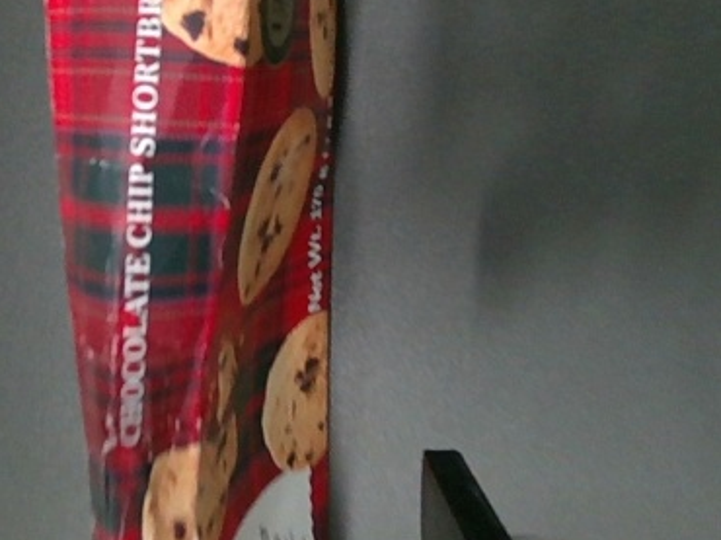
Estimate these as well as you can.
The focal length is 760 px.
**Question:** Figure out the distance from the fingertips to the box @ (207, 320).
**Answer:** The box @ (207, 320) is 4.0 centimetres away.

